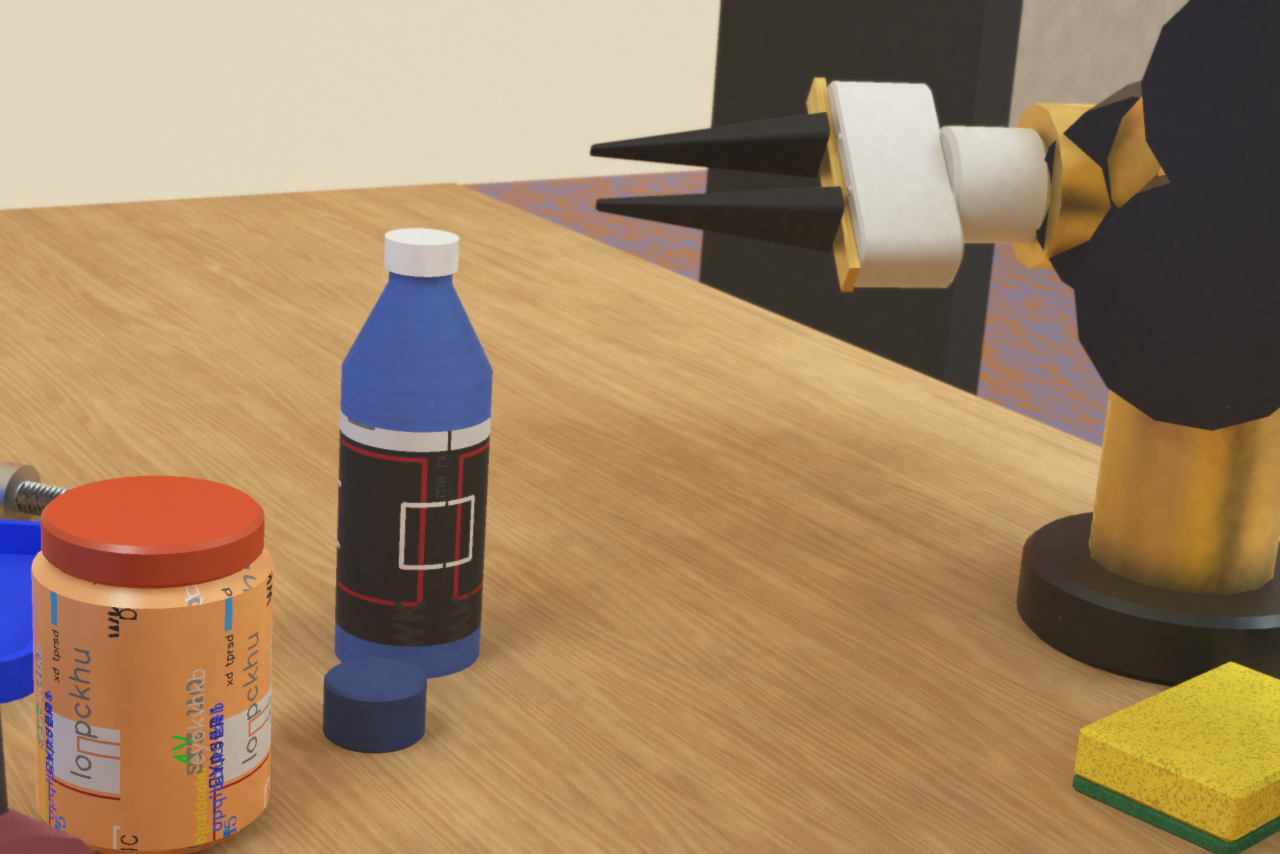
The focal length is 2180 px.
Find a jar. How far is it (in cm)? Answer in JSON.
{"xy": [152, 664], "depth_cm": 72.7}
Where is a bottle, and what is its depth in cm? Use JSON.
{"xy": [413, 468], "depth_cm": 88.1}
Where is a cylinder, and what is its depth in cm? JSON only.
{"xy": [374, 705], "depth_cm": 83.5}
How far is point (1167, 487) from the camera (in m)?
0.959
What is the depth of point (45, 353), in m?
1.329
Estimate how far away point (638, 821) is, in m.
0.804
